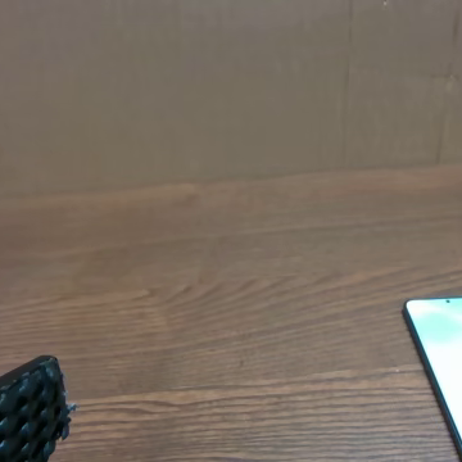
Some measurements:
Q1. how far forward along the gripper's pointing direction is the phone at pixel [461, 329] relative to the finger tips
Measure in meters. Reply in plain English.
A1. The phone at pixel [461, 329] lies ahead of the gripper tips, along the gripper axis, by 0.185 m.

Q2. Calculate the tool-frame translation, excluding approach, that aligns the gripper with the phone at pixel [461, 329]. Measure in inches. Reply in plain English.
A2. To center the phone at pixel [461, 329] on the tool axis, the gripper moves 5.9 in to the right and 5.4 in down.

